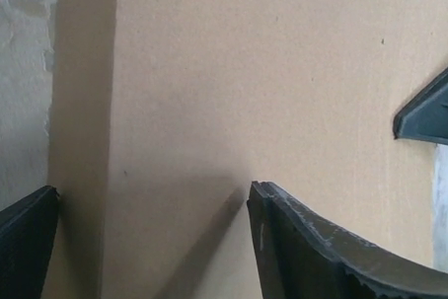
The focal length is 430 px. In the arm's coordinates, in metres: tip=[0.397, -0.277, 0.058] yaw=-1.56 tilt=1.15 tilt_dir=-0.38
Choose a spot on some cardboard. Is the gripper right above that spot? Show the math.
Cardboard: pixel (263, 8)
Where the gripper would land: (159, 189)
Offset right in the picture ≈ 0.034 m
Offset up in the picture ≈ 0.070 m
Picture right, in the arm's axes = (cos(yaw), sin(yaw)) = (cos(-1.56), sin(-1.56)) = (0.011, -1.000)
Picture up, in the arm's axes = (-sin(yaw), cos(yaw)) = (1.000, 0.011)
Move = offset right * picture right + offset up * picture up = 0.034 * (0.011, -1.000) + 0.070 * (1.000, 0.011) = (0.070, -0.033) m
New position = tip + move = (0.397, -0.277) + (0.070, -0.033) = (0.467, -0.310) m
Distance to move = sqrt(0.070^2 + (-0.033)^2) = 0.077 m
Lined up (within 0.02 m)? 0.077 >= 0.02, so no
